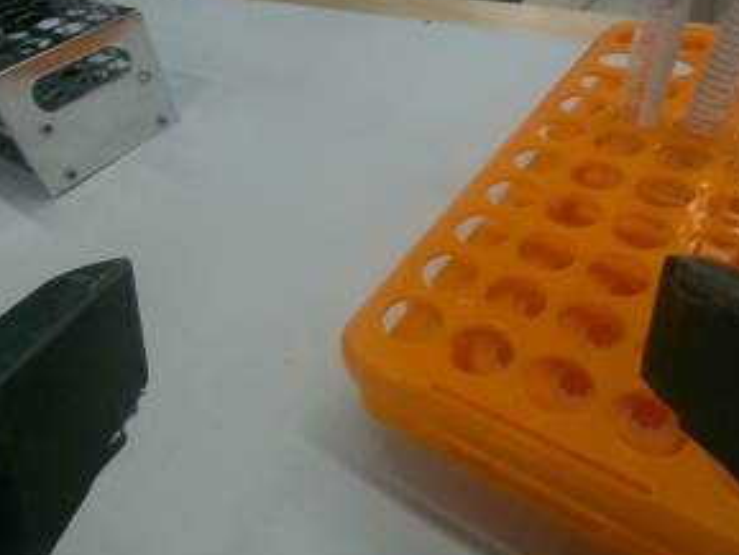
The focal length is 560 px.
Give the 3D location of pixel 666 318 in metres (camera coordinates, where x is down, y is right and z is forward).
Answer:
(0.006, 0.045, 0.085)

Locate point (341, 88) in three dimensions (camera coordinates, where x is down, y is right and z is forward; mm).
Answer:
(-129, -19, 382)

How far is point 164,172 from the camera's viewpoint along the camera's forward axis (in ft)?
1.101

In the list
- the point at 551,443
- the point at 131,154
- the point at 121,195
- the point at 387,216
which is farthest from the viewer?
the point at 131,154

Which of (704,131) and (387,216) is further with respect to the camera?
(387,216)

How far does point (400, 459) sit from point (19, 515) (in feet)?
0.459

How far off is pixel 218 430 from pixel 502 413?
0.112m

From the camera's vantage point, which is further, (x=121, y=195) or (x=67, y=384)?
(x=121, y=195)

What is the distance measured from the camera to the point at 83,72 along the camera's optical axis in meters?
0.320

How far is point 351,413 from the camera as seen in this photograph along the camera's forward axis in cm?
20.2

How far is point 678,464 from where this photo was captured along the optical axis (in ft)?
0.413

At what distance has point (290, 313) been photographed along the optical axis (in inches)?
9.46

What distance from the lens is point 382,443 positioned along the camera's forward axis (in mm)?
192

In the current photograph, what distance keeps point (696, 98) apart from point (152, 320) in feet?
0.778

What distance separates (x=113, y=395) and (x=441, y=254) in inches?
4.88

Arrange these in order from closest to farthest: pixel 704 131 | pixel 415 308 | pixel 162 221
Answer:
pixel 415 308 → pixel 704 131 → pixel 162 221

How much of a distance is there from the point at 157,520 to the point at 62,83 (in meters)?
0.256

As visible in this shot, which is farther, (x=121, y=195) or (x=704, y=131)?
(x=121, y=195)

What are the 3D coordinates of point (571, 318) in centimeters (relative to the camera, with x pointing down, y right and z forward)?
(1.2, 5.8, 16.2)

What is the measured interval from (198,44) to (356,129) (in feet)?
0.718

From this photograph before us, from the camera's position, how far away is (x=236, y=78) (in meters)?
0.416

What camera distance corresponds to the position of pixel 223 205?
0.304 metres

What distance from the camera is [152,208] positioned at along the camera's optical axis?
1.017 feet
